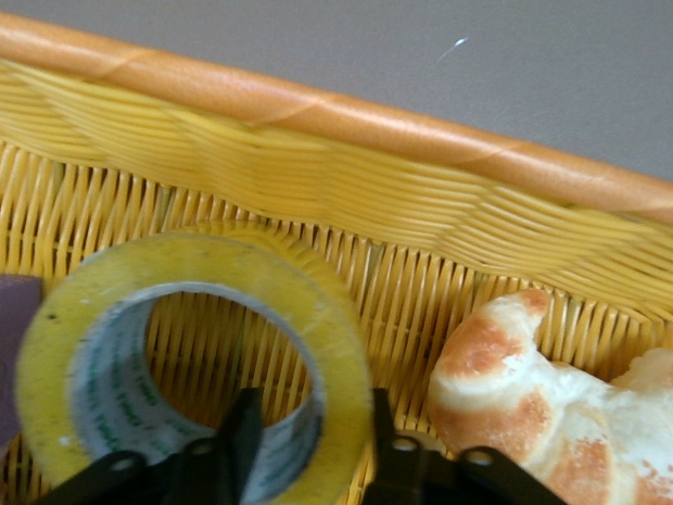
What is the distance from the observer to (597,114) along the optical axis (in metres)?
0.168

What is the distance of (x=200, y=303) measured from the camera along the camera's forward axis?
0.582ft

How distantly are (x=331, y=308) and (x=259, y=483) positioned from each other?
72 millimetres

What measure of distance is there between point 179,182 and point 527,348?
0.139m

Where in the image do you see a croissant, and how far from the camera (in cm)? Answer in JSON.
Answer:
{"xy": [532, 374], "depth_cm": 14.1}

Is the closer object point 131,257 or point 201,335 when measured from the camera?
point 131,257

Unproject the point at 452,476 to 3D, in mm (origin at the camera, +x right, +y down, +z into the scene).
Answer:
(30, 58, 108)

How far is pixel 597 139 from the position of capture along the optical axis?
0.169 m

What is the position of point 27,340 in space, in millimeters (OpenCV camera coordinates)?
(-93, 27, 126)

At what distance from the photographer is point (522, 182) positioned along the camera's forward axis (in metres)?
0.106

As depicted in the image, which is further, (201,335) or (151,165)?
(201,335)

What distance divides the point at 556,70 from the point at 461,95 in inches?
1.52

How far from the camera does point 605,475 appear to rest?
0.134 meters

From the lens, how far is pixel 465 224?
0.137 metres

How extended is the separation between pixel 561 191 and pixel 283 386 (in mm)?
132

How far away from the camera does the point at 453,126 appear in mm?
102

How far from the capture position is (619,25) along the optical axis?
163mm

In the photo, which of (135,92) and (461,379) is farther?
(461,379)
